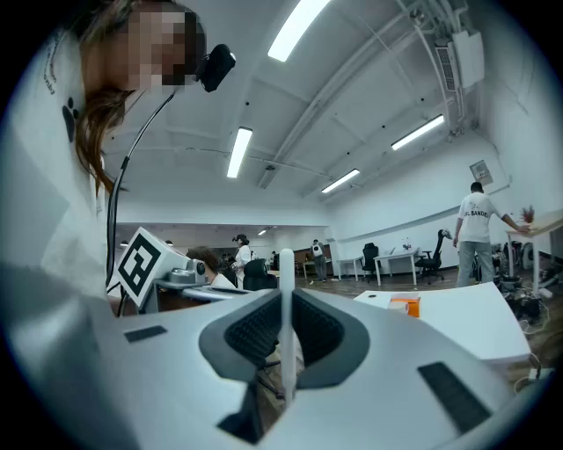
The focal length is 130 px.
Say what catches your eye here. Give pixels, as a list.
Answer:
- thin white toothbrush (286, 269)

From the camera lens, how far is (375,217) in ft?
12.308

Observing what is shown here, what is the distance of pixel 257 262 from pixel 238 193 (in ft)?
10.153

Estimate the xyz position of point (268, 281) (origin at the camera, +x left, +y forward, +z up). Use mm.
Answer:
(130, 1063, -491)

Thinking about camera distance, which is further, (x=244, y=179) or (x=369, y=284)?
(x=244, y=179)

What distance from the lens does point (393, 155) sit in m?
2.782

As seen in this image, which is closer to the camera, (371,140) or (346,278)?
(371,140)

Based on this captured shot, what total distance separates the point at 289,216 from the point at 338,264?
8.600 feet

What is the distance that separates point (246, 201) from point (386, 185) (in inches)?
168.83

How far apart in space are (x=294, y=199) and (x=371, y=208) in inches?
103.93

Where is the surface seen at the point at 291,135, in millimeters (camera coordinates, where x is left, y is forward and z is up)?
(-149, 2384, 1760)

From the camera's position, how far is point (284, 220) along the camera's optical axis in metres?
4.306

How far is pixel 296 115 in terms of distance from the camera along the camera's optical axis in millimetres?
2052

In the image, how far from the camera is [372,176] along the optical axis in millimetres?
3495

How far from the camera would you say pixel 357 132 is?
7.745 feet

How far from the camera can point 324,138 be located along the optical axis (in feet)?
8.454

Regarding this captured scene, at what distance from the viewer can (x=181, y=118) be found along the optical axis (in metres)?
1.689

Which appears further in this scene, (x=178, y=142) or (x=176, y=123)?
(x=178, y=142)
